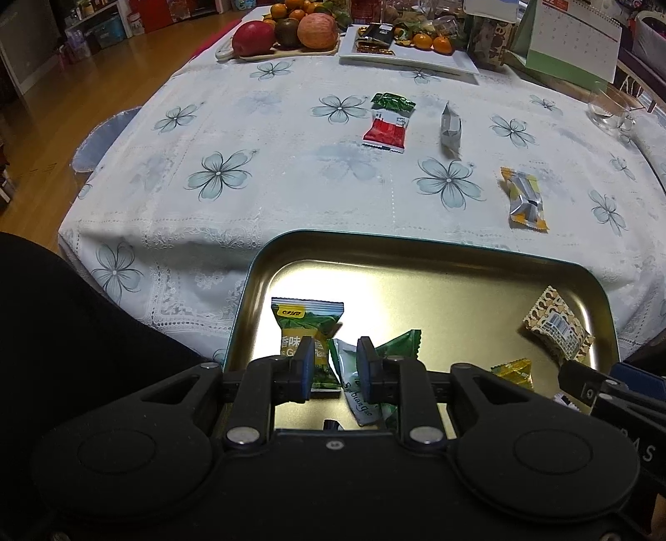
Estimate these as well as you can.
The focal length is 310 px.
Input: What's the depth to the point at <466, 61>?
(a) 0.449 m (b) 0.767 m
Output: a
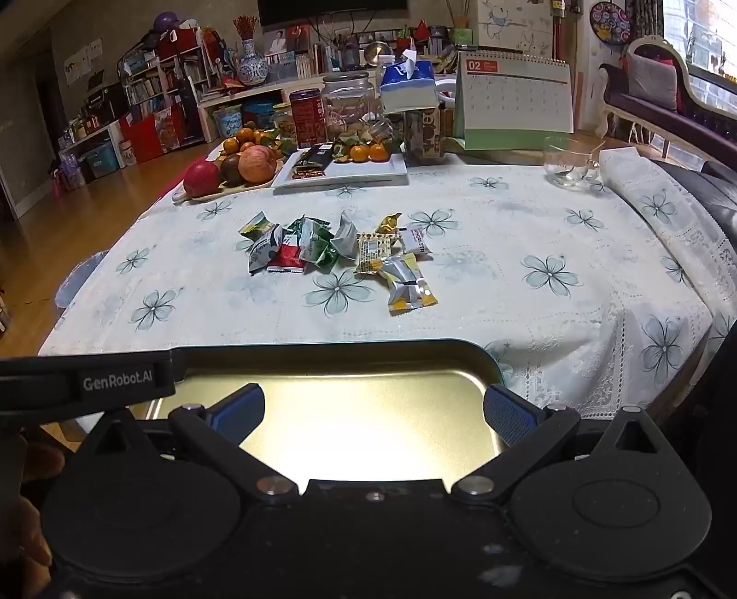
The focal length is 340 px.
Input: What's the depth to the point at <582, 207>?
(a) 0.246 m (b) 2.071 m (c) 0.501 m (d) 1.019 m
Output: c
